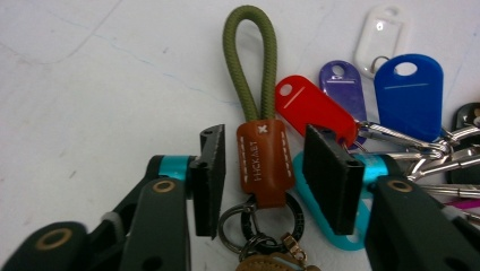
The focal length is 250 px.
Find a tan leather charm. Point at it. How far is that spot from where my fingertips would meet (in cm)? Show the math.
Where the fingertips would meet: at (259, 149), depth ≈ 11.2 cm
Tan leather charm: at (267, 177), depth ≈ 10.8 cm
Forward = object depth - fingertip depth = 10.8 - 11.2 = -0.4 cm
Right of the fingertips ≈ 0.3 cm
Down from the fingertips ≈ 1.2 cm
Total distance = sqrt(forward^2 + right^2 + down^2) = sqrt((-0.4)^2 + 0.3^2 + 1.2^2) = 1.3 cm
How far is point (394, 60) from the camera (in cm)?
9.0
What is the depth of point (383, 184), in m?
0.06
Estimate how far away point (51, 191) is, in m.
0.13
